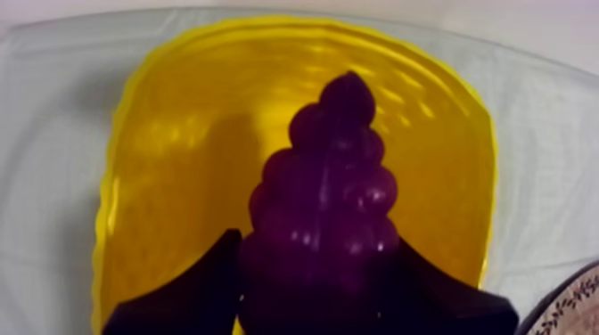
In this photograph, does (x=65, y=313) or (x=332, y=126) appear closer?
(x=332, y=126)

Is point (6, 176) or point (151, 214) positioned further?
point (6, 176)

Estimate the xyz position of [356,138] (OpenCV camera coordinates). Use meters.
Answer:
(0.018, -0.010, 0.109)

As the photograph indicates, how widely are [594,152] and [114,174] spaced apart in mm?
435

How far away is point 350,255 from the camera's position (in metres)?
0.101

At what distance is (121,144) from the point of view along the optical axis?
151mm

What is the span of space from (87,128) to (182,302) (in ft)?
0.807

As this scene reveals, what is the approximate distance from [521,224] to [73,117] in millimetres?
416

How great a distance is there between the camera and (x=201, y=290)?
3.29 inches

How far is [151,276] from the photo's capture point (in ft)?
0.613

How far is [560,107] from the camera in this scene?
0.280 meters

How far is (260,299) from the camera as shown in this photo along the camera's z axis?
0.104 m

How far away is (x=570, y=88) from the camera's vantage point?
0.283 metres

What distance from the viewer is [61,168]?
9.87 inches

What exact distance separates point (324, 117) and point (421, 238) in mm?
125

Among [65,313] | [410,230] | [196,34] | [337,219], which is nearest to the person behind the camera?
[337,219]

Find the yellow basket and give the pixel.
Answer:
(178, 151)

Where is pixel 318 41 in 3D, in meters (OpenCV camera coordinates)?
(0.010, -0.067, 0.170)
